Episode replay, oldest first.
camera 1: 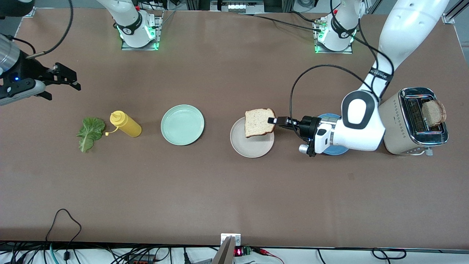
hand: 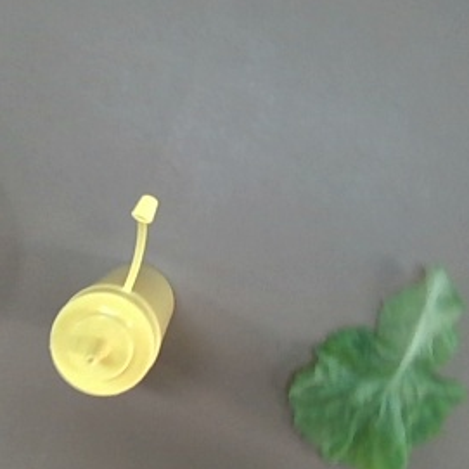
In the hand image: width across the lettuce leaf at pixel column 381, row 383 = 10.6 cm.
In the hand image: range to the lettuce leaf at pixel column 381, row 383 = 51.0 cm.
